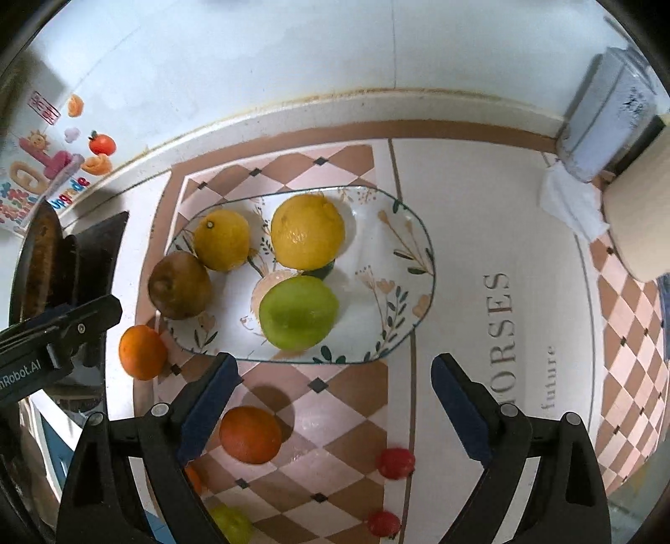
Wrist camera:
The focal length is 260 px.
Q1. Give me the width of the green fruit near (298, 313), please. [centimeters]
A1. About 6.0 centimeters across.

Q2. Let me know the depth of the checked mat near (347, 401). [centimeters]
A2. 21.1 centimeters or so.

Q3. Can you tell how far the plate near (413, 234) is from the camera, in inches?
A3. Approximately 8.5 inches.

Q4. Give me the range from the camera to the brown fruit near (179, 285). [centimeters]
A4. The brown fruit near (179, 285) sits about 19.7 centimeters away.

